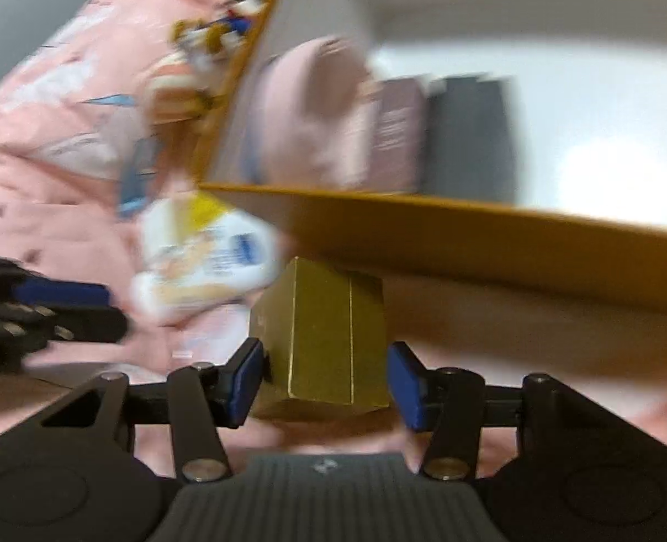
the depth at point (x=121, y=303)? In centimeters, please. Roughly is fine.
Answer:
Its depth is about 27 centimeters.
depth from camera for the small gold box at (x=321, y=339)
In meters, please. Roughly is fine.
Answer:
Around 0.13 meters.
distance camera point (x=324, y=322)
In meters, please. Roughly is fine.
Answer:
Roughly 0.14 meters from the viewpoint.
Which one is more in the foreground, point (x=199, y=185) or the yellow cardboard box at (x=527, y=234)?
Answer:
The yellow cardboard box at (x=527, y=234) is nearer the lens.
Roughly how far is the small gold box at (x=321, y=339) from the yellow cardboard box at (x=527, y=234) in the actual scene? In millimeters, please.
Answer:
About 73 millimeters apart.
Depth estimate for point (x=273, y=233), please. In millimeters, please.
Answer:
Approximately 254 millimeters.
